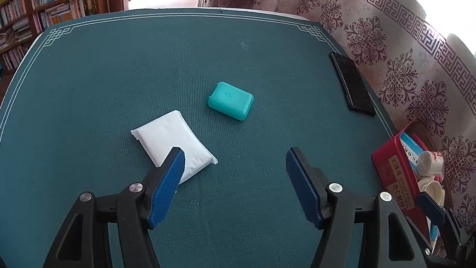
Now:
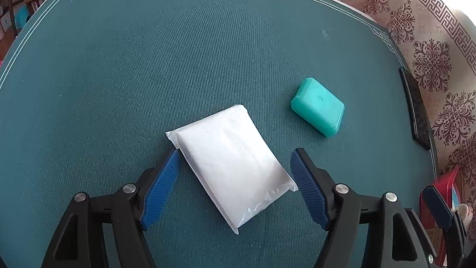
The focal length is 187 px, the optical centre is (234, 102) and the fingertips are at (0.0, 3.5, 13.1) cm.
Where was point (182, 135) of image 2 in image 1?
[139, 131]
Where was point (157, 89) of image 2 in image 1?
[119, 110]
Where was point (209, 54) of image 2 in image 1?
[150, 81]
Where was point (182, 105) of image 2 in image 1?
[135, 117]
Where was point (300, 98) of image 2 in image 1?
[211, 97]
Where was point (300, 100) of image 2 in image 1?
[212, 98]
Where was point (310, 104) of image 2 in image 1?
[219, 100]
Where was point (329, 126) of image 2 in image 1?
[239, 112]
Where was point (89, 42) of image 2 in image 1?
[67, 86]
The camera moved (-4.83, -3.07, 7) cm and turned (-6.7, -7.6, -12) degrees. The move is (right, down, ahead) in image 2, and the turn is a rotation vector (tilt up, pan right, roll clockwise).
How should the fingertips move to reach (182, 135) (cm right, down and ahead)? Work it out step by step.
Match in image 1: (139, 131)
Lens distortion: significant, but it mostly cancels in the depth
Corrected for the turn = (139, 131) rotated by (6.7, 7.6, 12) degrees = (167, 91)
Disparity in y = 91 - 135 = -44 px
Pixels from centre = 91 - 102 = -11 px
Depth = (focal length * move down - pixels from centre * move ahead) / disparity = (187 * (-3.07) - (-11) * 7) / (-44) = (-574.09 - (-77)) / (-44) = -497.09 / (-44) = 11.3 cm
Right of the camera: about -3.3 cm
Down from the camera: about 2.1 cm
From the fingertips = (right, down, depth) - fingertips = (-3.3, 2.1, 11.3) - (0.0, 3.5, 13.1) = (-3.3, -1.4, -1.8) cm
Between the fingers? maybe
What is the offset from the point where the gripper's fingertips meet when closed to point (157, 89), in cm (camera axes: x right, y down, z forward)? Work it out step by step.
Match in image 1: (119, 110)
Lens distortion: too large to triangulate
Depth by eye: about 14.4 cm
Right of the camera: about -6.3 cm
Down from the camera: about -1.1 cm
From the fingertips = (right, down, depth) - fingertips = (-6.3, -1.1, 14.4) - (0.0, 3.5, 13.1) = (-6.3, -4.6, 1.3) cm
Between the fingers? no
